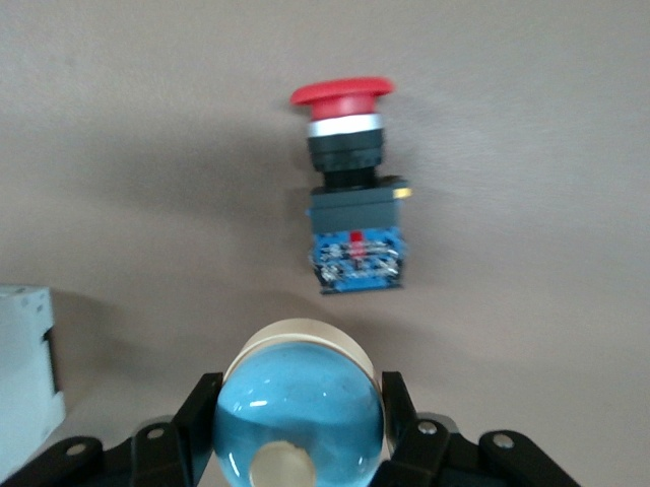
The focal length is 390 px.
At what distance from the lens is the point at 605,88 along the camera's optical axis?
15.6 centimetres

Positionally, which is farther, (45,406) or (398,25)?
(45,406)

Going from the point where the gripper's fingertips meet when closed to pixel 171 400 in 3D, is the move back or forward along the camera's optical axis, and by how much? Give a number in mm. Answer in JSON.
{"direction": "forward", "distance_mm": 33}

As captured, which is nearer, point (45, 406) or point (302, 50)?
point (302, 50)

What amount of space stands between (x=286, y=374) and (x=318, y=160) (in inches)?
2.96

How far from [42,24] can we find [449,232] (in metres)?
0.193

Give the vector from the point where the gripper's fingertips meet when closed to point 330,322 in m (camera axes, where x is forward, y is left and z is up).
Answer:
(0.020, -0.012, 0.024)

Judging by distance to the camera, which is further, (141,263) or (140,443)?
(141,263)

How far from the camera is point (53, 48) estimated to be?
0.538ft

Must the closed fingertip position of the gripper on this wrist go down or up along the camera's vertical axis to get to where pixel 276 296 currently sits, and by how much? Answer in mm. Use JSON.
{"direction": "up", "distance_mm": 36}

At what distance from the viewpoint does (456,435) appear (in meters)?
0.120

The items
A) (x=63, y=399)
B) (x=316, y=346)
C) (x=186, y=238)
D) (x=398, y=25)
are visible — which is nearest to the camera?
(x=316, y=346)

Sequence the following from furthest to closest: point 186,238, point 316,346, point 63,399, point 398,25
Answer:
point 63,399
point 186,238
point 398,25
point 316,346

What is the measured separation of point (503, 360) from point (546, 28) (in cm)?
14.3

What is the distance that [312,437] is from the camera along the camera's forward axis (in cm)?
11.9

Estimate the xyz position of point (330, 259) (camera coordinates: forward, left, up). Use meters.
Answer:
(0.149, -0.001, -0.005)

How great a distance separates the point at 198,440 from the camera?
12.3 centimetres

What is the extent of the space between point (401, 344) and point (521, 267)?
2.52 inches

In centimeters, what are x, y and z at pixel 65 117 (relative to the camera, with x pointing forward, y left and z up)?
(17.0, 11.4, 5.6)

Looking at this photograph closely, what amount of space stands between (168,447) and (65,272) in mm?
122

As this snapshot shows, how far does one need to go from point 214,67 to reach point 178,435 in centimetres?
13.8

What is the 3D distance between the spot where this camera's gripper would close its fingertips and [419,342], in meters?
0.059

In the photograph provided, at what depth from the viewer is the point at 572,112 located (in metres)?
0.159

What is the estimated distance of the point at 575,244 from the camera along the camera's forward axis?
0.170 metres

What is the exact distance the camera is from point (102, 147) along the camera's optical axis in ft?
0.563

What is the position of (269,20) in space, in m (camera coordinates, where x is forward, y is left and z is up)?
(0.158, 0.023, 0.091)

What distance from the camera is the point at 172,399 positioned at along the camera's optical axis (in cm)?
19.6
